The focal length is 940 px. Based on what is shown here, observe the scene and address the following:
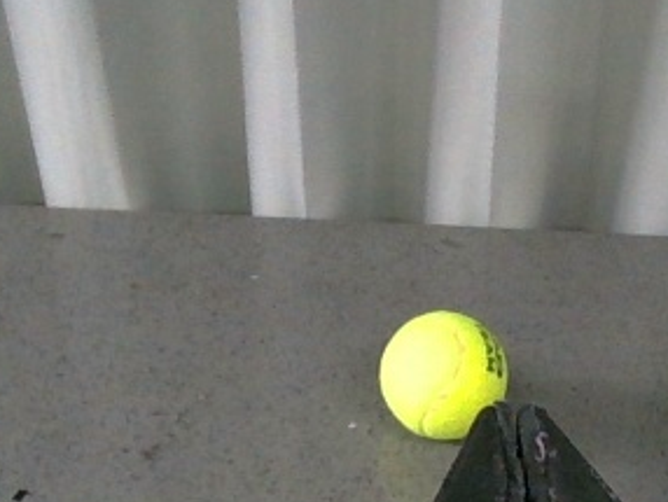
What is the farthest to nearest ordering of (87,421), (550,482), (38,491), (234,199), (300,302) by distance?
(234,199) → (300,302) → (87,421) → (38,491) → (550,482)

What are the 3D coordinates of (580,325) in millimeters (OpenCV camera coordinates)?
(159, 48, 589)

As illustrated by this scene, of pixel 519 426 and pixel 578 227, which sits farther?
pixel 578 227

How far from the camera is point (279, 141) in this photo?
67.3cm

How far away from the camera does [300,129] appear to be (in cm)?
65.7

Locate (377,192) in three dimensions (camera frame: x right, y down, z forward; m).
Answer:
(0.034, -0.045, 0.718)

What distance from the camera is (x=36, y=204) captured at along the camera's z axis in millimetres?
753

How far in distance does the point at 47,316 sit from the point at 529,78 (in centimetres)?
35.1

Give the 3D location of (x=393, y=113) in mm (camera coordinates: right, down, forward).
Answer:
(44, -101, 681)

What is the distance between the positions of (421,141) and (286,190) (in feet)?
0.35

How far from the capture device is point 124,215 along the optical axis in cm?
70.4

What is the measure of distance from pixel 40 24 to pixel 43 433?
11.27 inches

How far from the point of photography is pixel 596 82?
652 mm

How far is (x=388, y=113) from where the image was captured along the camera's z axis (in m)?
0.68

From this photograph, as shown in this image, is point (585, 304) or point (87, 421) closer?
point (87, 421)

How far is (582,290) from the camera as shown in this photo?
62.4 cm

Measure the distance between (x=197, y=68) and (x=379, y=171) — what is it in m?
0.15

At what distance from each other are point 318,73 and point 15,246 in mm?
243

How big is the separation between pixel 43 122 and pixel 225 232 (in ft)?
0.50

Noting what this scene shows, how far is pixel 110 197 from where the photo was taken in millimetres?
717

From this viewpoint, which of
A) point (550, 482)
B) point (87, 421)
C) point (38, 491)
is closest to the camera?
point (550, 482)

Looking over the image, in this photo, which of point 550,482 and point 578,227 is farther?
point 578,227

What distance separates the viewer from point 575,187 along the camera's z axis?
69.7cm
